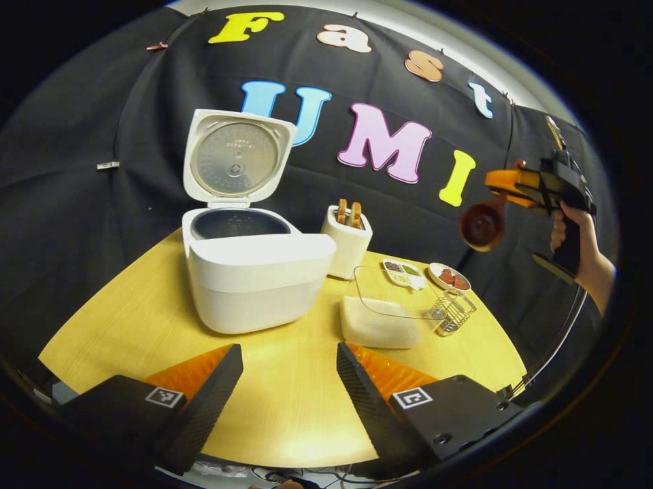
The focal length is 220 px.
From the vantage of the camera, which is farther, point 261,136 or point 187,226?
point 261,136

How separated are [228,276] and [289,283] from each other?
0.092 metres

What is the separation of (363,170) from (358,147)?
102 millimetres

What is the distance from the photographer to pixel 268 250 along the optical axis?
10.72 inches

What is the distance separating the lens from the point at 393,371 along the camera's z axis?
102 mm

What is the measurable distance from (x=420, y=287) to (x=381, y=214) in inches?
14.24

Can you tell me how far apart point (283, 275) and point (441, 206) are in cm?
86.3

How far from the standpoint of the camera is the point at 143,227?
65.5cm

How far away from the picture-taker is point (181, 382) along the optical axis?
2.85 inches

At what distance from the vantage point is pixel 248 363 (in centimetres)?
28.0

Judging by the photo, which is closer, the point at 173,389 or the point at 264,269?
the point at 173,389

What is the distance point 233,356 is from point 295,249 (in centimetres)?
19.6

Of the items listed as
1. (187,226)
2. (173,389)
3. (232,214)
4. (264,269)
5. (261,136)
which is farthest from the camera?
(232,214)

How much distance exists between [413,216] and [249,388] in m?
0.880

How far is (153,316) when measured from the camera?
28.2cm

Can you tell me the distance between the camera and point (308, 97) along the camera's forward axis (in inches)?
24.37

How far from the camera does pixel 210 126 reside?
331 mm

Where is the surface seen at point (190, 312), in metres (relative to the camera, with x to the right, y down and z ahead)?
(-0.250, 0.147, 0.333)

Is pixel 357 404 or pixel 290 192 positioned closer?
pixel 357 404

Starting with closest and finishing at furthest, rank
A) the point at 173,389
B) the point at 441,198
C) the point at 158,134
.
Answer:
the point at 173,389, the point at 158,134, the point at 441,198

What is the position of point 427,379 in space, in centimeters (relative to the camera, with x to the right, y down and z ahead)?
(6.0, 8.1, 8.7)

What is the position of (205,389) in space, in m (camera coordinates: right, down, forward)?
(-0.055, 0.082, 0.071)

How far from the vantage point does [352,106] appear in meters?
0.655
